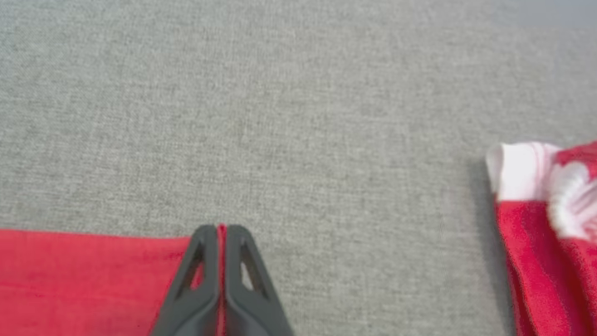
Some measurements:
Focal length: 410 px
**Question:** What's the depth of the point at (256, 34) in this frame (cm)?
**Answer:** 17.6 cm

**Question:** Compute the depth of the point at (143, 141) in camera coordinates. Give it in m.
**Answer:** 0.137 m

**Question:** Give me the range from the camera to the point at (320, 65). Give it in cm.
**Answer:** 17.2 cm

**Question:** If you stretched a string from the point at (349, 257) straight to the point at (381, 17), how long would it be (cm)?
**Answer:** 11.8 cm

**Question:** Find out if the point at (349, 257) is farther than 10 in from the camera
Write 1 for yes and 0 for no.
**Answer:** 0

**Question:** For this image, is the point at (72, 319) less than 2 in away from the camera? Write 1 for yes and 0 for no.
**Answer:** 0

